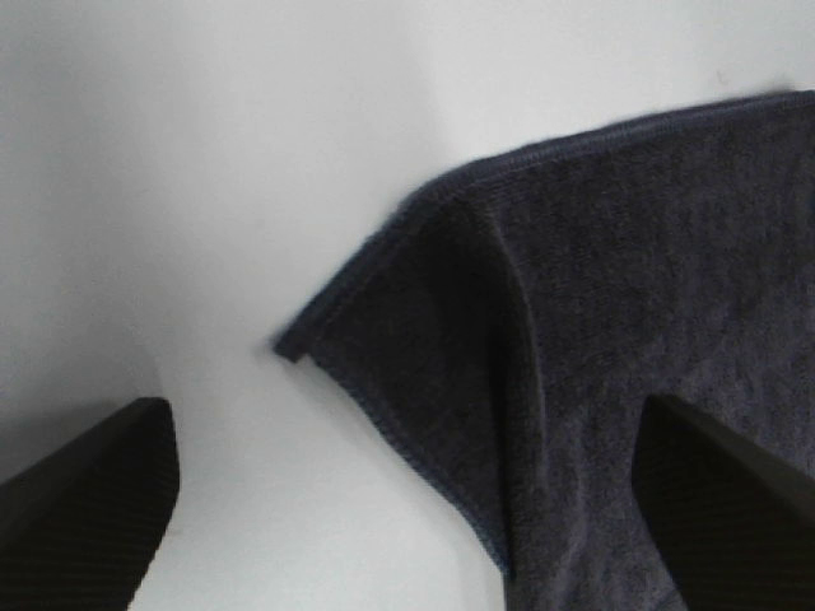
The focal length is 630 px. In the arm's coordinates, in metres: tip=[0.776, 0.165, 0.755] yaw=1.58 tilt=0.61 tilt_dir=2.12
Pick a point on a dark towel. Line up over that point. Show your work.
Dark towel: pixel (567, 279)
Spot straight below the gripper: (339, 406)
Error right in the image ~ 0.071 m
Error up in the image ~ 0.028 m
Image right, in the arm's axes = (cos(yaw), sin(yaw)) = (cos(1.58), sin(1.58)) = (-0.009, 1.000)
Image up, in the arm's axes = (-sin(yaw), cos(yaw)) = (-1.000, -0.009)
Move = error right * image right + error up * image up = 0.071 * (-0.009, 1.000) + 0.028 * (-1.000, -0.009) = (-0.029, 0.071) m
Target = tip + move = (0.776, 0.165) + (-0.029, 0.071) = (0.747, 0.236) m
Distance to move = sqrt((-0.029)**2 + 0.071**2) = 0.077 m
Lined up already (within 0.02 m)? 0.077 >= 0.02, so no
